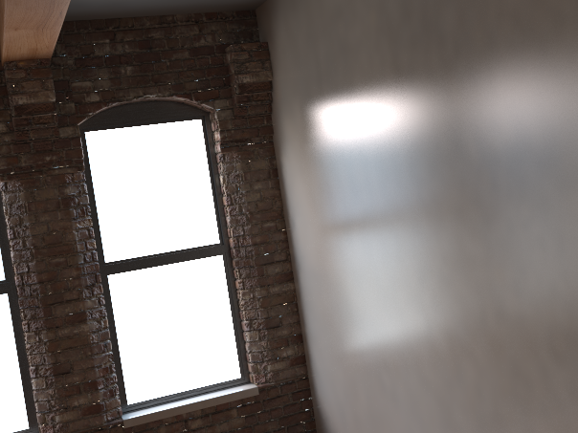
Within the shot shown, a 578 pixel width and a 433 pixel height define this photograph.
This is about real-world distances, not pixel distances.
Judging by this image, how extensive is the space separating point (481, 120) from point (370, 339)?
76.8 inches

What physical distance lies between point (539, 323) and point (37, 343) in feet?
11.8

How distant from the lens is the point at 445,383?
4237 mm

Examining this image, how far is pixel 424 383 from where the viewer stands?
447 centimetres

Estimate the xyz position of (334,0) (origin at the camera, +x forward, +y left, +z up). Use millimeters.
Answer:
(4794, -259, 1232)

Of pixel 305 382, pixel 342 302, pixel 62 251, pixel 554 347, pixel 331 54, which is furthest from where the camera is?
pixel 305 382

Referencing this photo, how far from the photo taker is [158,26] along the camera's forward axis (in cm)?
595

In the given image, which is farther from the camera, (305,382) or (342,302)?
(305,382)

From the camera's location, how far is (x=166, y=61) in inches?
235

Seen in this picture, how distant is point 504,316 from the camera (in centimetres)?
360

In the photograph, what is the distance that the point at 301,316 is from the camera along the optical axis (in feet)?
20.5

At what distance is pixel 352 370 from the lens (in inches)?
214

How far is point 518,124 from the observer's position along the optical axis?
129 inches

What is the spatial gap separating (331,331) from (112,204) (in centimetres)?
178

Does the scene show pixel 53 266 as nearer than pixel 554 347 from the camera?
No

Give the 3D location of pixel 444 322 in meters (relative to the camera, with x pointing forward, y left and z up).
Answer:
(4.14, -0.77, -0.52)

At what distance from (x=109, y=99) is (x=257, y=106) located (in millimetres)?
1022

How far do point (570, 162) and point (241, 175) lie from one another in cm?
346

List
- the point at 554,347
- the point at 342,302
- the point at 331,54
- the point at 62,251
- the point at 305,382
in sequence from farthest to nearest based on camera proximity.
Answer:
the point at 305,382
the point at 62,251
the point at 342,302
the point at 331,54
the point at 554,347

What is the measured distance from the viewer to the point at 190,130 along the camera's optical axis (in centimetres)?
626

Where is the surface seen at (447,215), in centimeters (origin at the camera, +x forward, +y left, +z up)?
(394, -74, 0)

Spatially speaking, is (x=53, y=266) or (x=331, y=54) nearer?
(x=331, y=54)

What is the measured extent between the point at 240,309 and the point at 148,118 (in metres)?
1.53
